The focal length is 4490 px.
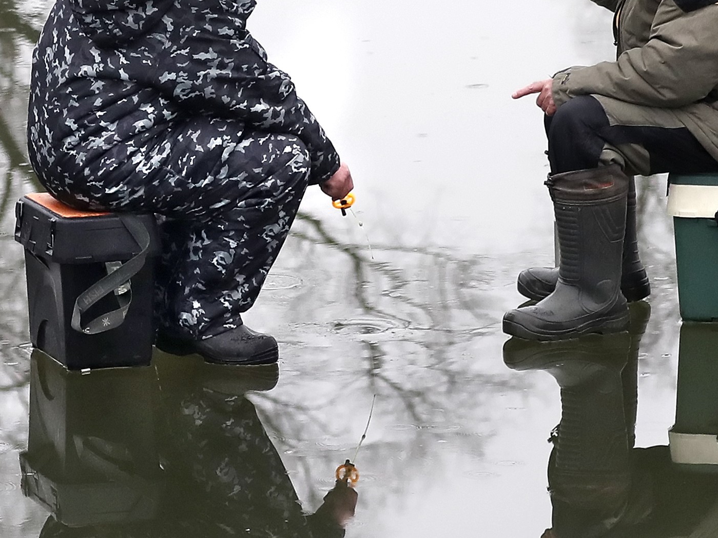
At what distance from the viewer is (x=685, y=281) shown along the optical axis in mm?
13405

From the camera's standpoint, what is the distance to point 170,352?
13323 mm

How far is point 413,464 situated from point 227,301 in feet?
4.58

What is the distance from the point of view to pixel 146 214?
499 inches

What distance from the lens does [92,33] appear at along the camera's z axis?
12.4m

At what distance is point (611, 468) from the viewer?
11.7 m

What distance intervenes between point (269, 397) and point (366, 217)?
10.7 ft

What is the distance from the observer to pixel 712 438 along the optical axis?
39.4 ft

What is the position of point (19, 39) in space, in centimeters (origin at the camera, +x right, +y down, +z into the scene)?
(-148, -101, 1966)

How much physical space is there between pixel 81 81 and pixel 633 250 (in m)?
2.30

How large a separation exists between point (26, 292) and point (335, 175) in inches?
40.6

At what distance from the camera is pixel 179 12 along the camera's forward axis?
1247 cm

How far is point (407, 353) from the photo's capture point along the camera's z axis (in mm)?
13382

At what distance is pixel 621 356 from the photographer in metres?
13.2

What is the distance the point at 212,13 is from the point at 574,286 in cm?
156

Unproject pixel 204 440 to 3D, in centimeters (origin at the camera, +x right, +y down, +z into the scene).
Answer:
(-42, 46, 1212)

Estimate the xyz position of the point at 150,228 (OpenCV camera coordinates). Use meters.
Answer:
(-0.59, -0.11, 12.63)

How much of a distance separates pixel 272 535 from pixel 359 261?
4.15 meters
